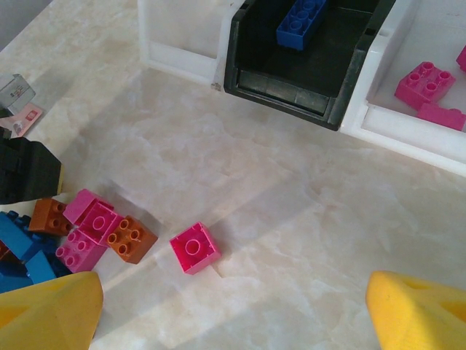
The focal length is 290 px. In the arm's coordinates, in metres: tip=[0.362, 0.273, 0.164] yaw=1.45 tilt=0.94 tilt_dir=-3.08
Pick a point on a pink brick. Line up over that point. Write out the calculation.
Pink brick: at (194, 249)
Going straight down, the gripper lands at: (282, 305)
Gap right in the picture ≈ -0.068 m
Gap up in the picture ≈ 0.045 m
Picture right, in the arm's axes = (cos(yaw), sin(yaw)) = (cos(1.45), sin(1.45)) = (0.121, 0.993)
Picture up, in the arm's axes = (-sin(yaw), cos(yaw)) = (-0.993, 0.121)
Move = gap right × picture right + gap up × picture up = -0.068 × (0.121, 0.993) + 0.045 × (-0.993, 0.121) = (-0.053, -0.062) m
New position = tip + move = (0.362, 0.273) + (-0.053, -0.062) = (0.309, 0.211) m
Length of the move = √((-0.053)² + (-0.062)²) = 0.082 m
Lined up already (within 0.02 m)? 0.082 ≥ 0.02, so no
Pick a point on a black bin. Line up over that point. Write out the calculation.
Black bin: at (291, 98)
Going straight down, the gripper lands at: (282, 305)
Gap right in the picture ≈ 0.027 m
Gap up in the picture ≈ 0.167 m
Picture right, in the arm's axes = (cos(yaw), sin(yaw)) = (cos(1.45), sin(1.45)) = (0.121, 0.993)
Picture up, in the arm's axes = (-sin(yaw), cos(yaw)) = (-0.993, 0.121)
Move = gap right × picture right + gap up × picture up = 0.027 × (0.121, 0.993) + 0.167 × (-0.993, 0.121) = (-0.163, 0.047) m
New position = tip + move = (0.362, 0.273) + (-0.163, 0.047) = (0.199, 0.320) m
Length of the move = √((-0.163)² + 0.047²) = 0.170 m
Lined up already (within 0.02 m)? 0.170 ≥ 0.02, so no
